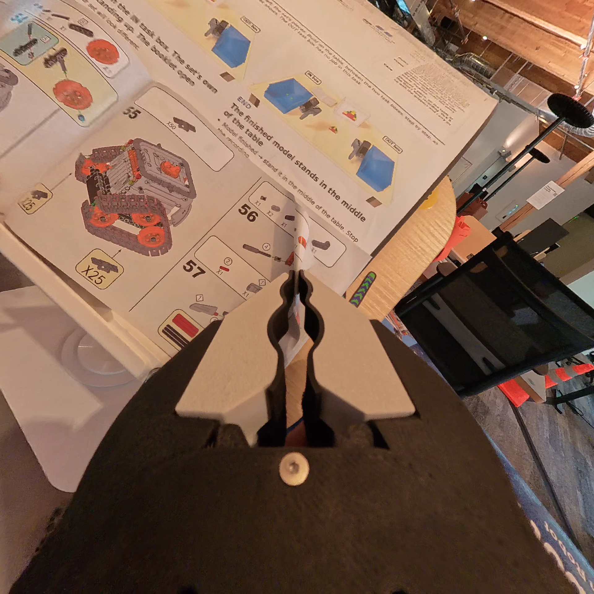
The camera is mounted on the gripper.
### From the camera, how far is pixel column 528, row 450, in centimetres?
205.4 centimetres

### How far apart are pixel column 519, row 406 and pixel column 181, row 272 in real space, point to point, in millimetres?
3422 millimetres

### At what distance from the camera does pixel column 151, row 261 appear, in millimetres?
145 millimetres

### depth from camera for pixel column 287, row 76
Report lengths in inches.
6.8 inches

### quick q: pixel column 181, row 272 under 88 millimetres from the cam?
No

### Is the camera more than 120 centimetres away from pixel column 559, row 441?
Yes

